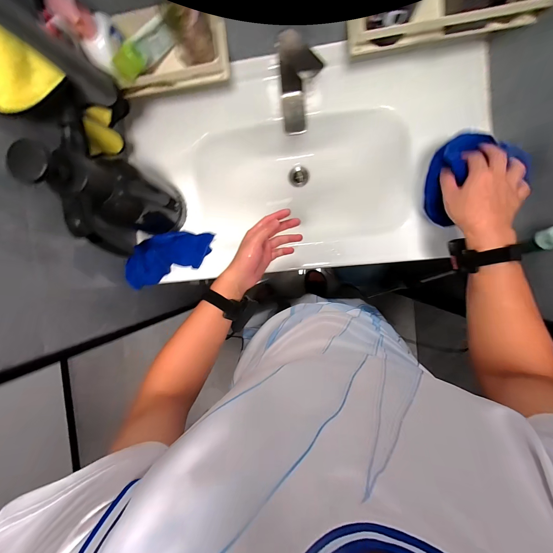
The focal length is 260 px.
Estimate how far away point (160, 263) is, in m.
0.604
